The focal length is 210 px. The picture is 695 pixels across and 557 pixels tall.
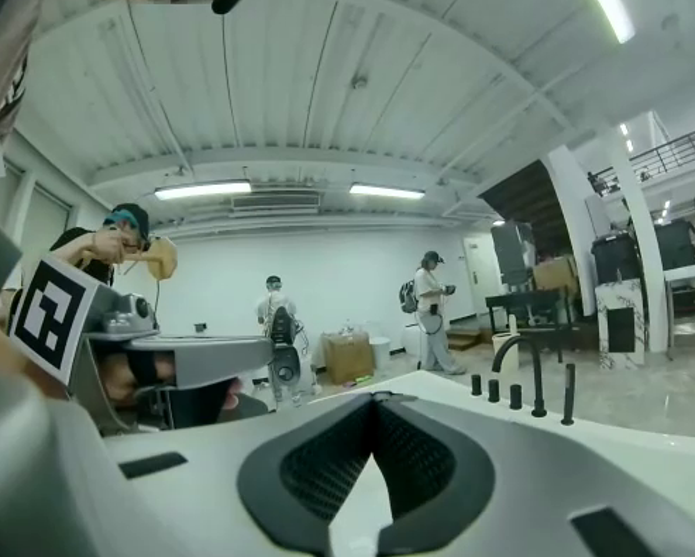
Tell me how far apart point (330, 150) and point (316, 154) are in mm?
187

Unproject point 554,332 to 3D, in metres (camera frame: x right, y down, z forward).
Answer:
(2.362, 0.603, 1.745)

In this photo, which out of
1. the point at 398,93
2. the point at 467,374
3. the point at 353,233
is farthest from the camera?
the point at 353,233

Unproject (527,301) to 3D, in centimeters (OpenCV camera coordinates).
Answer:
(213.4, 25.4, 200.9)

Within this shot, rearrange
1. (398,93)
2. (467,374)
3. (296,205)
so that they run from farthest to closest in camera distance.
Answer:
(296,205) → (467,374) → (398,93)

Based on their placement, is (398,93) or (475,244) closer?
(398,93)

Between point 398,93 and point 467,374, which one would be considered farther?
point 467,374

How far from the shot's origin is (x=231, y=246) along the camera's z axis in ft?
11.213

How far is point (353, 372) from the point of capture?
2.774 meters

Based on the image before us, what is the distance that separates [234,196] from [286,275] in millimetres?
1483

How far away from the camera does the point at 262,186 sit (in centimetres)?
265.5

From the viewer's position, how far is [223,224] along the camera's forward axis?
297.7cm

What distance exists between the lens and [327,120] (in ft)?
6.265

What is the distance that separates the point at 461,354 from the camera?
9.740ft

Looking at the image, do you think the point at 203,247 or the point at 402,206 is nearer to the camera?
the point at 203,247

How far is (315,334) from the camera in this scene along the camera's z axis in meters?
3.537

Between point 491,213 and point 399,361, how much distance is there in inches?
151.76

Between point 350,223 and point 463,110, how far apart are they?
2.364 meters

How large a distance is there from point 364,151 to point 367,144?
0.424 feet

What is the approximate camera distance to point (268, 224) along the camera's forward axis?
3.229m

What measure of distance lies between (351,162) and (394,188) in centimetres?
71.7

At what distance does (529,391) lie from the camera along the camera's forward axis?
4.518 feet

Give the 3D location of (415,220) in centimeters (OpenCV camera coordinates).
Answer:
(131.0, -114.6, 397.2)
